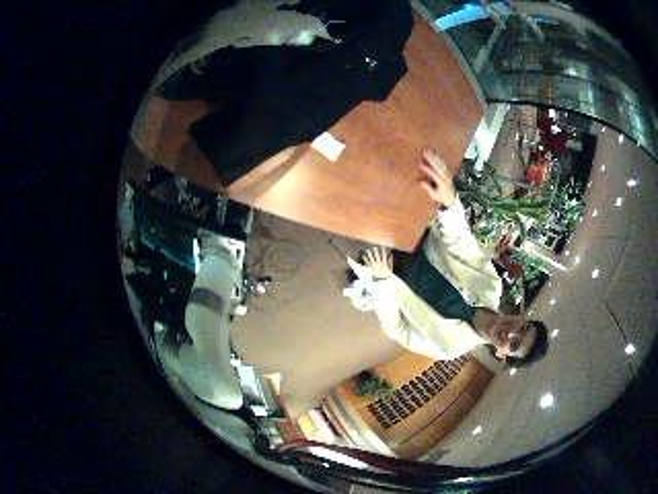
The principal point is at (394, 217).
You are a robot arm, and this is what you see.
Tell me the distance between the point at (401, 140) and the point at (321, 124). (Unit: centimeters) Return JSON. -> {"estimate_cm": 18.5}
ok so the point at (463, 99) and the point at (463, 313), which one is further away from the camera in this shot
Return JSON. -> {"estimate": "point at (463, 313)"}
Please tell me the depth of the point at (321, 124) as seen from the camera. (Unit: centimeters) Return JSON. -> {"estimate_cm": 22.0}
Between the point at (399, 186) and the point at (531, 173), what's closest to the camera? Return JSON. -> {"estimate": "point at (399, 186)"}
